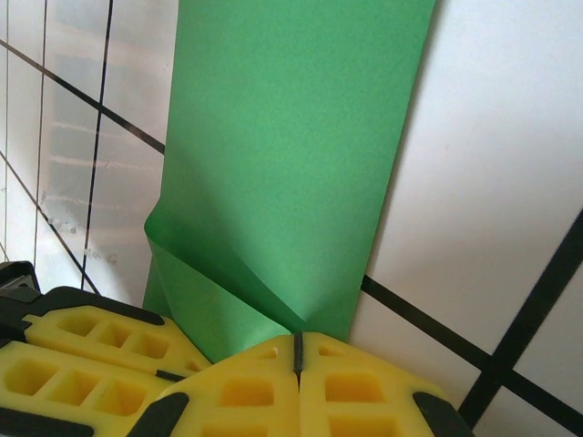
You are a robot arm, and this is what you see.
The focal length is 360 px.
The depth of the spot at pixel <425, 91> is 2.9 in.
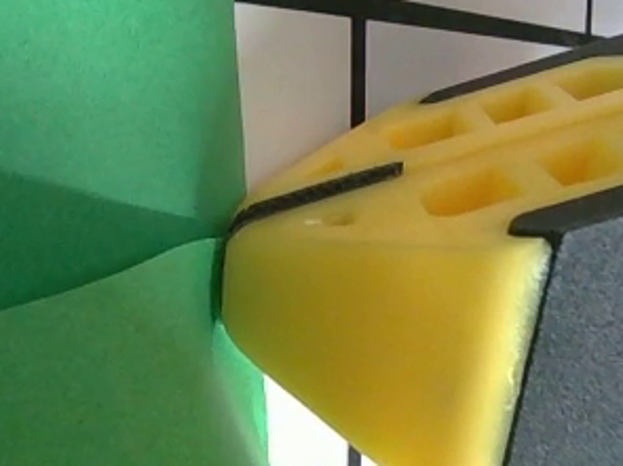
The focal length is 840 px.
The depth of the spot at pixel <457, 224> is 3.3 in.
